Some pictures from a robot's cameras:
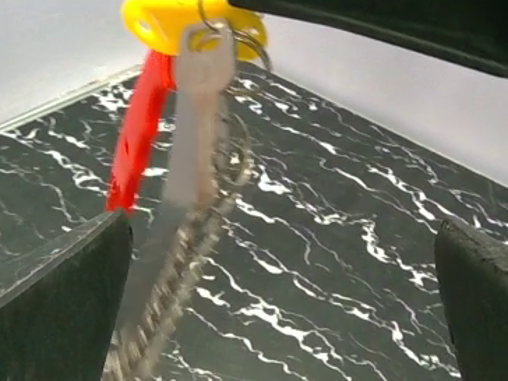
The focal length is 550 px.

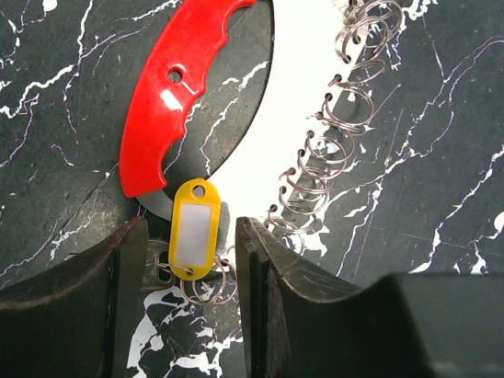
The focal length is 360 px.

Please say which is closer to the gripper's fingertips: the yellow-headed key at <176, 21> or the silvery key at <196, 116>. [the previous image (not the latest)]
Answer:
silvery key
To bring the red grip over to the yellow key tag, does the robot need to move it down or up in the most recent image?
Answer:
down
